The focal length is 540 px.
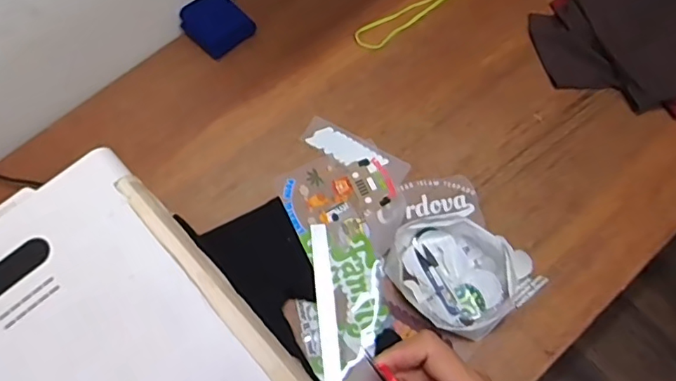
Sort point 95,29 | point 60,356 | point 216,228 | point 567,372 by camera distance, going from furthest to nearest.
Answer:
point 567,372
point 95,29
point 216,228
point 60,356

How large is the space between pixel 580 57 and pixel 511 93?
5.95 inches

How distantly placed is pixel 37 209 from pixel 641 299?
1647 mm

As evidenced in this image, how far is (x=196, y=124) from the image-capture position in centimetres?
100.6

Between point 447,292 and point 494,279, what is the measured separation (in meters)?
0.075

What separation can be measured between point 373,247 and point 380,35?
1.454ft

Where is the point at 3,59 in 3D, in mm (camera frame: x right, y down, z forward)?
(-585, -228, 935)

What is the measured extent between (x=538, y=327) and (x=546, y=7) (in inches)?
24.69

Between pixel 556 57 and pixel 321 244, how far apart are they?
578mm

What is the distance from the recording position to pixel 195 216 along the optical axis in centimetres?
90.7

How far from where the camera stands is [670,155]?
96.0 cm

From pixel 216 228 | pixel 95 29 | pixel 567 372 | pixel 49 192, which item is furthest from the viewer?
pixel 567 372

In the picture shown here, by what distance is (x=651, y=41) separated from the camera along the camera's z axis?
120.9 cm

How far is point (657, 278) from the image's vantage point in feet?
5.553

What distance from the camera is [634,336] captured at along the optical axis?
1.600m

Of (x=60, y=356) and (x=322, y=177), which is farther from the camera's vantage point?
(x=322, y=177)

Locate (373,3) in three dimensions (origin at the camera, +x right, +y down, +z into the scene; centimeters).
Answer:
(7.0, -37.7, 112.2)

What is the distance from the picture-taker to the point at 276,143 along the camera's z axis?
97.8 centimetres

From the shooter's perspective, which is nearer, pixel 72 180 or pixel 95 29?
pixel 72 180

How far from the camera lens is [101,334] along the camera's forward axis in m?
0.668

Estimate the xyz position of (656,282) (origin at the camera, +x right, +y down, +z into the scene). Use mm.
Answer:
(976, 283, 1686)

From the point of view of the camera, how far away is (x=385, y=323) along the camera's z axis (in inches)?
32.85

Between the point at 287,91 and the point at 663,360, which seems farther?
the point at 663,360
